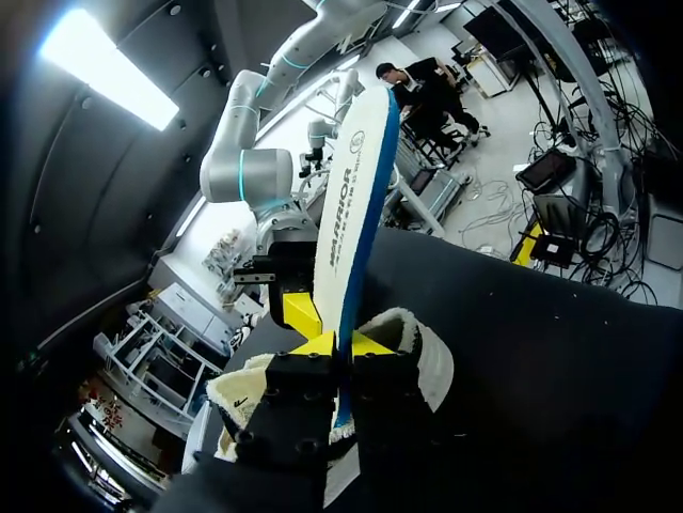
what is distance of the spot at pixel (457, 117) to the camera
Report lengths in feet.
6.0 ft
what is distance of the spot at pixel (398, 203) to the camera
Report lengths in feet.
6.6 ft
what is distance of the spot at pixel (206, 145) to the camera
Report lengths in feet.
11.5 ft
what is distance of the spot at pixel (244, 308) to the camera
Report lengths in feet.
11.7 ft
